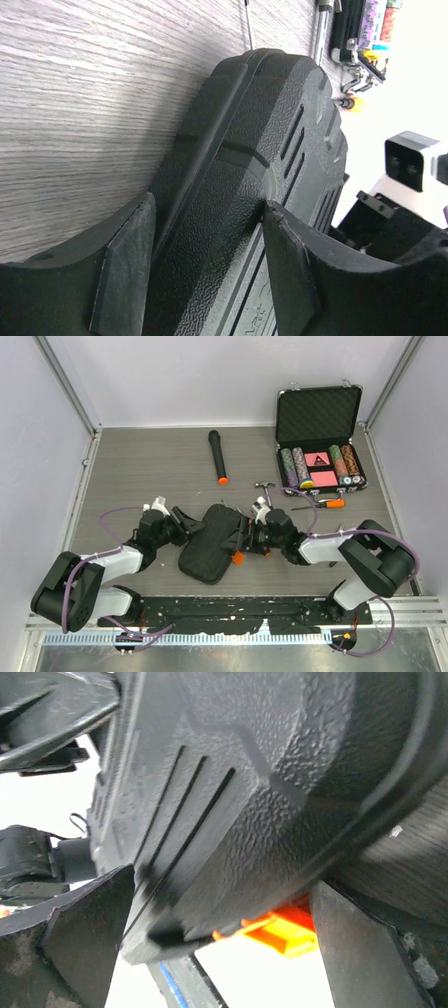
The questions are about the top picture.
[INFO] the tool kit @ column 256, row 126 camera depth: 0.135 m
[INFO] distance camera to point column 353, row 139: 0.674 m
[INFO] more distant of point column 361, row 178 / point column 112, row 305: Point column 361, row 178
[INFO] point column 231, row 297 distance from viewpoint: 0.139 m
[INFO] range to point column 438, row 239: 0.210 m
